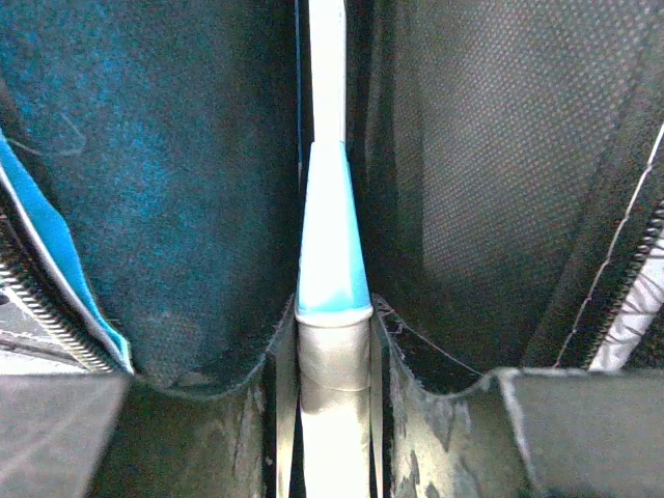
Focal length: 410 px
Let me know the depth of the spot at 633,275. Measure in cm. It's 8.3 cm away.
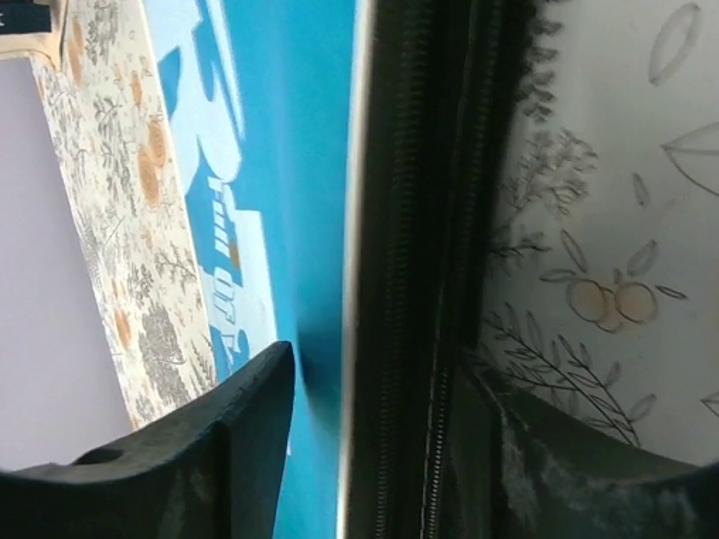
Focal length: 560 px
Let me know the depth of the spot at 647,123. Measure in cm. It's 9.6 cm away.
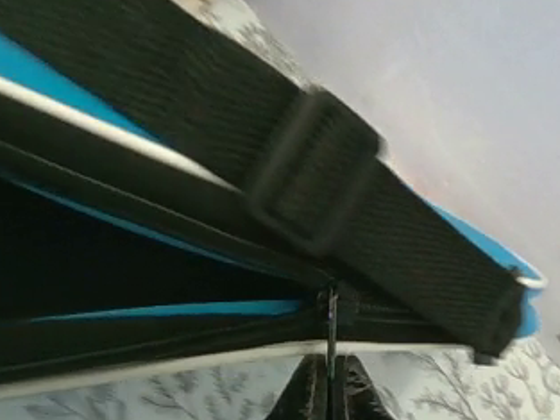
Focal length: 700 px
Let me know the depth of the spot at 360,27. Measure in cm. It's 44.5 cm away.
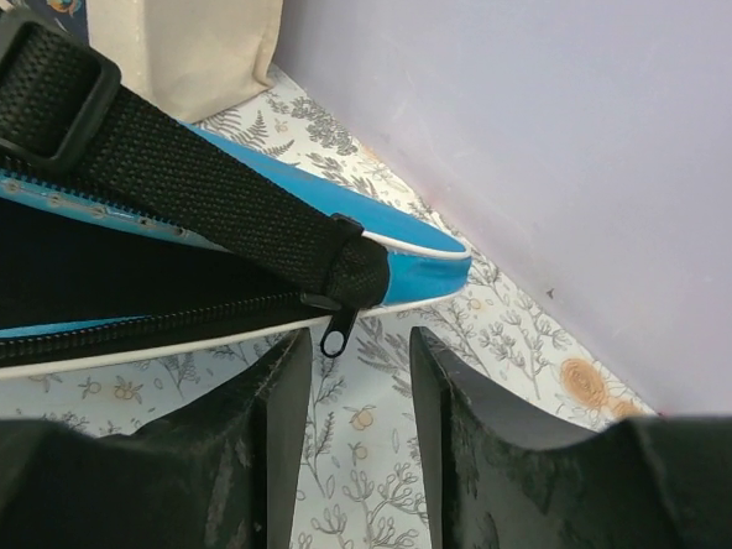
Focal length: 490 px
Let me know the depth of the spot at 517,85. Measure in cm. It's 33.8 cm away.
